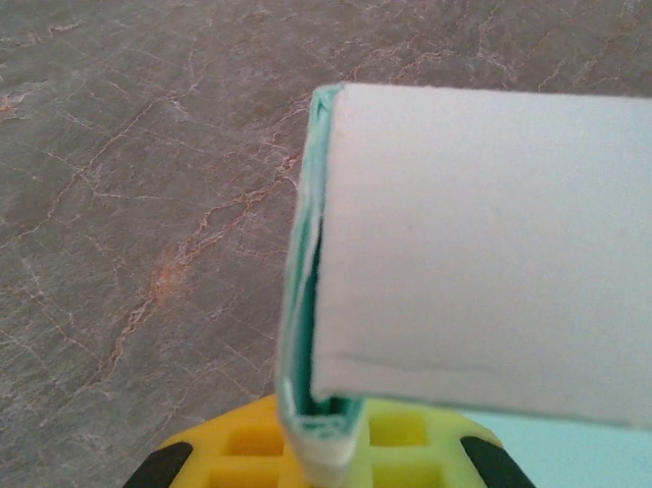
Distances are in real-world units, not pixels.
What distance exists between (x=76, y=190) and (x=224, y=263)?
6.3 cm

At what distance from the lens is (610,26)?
0.269m

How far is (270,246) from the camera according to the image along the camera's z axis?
0.487 feet

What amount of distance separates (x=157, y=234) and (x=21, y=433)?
6.9cm

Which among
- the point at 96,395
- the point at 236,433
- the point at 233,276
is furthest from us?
the point at 233,276

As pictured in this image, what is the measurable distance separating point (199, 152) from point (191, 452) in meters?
0.128

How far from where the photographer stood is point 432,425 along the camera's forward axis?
67mm

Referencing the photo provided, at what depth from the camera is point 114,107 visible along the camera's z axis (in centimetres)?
16.8

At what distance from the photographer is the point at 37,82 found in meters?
0.168

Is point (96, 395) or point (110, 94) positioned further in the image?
point (110, 94)

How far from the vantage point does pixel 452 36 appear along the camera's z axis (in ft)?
0.766

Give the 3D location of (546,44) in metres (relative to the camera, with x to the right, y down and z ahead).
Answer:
(0.135, -0.123, 0.246)

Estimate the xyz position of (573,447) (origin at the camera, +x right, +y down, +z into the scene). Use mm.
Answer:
(80, 66, 129)

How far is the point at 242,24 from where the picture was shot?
208 millimetres

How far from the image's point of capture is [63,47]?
0.179 m

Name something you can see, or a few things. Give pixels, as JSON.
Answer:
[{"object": "paper box", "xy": [480, 255]}]

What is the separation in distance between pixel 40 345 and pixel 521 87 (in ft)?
0.816

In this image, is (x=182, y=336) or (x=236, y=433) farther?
(x=182, y=336)
